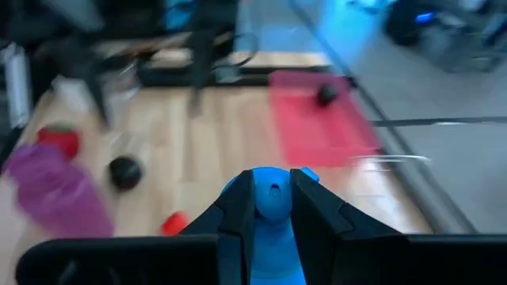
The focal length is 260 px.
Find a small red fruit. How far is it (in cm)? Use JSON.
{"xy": [59, 135], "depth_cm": 42.8}
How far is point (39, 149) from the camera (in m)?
0.252
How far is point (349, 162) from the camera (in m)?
0.530
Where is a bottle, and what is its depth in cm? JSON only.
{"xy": [59, 201], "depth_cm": 27.2}
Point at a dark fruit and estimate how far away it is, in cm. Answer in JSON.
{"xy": [125, 172], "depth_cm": 41.4}
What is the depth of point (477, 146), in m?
2.079
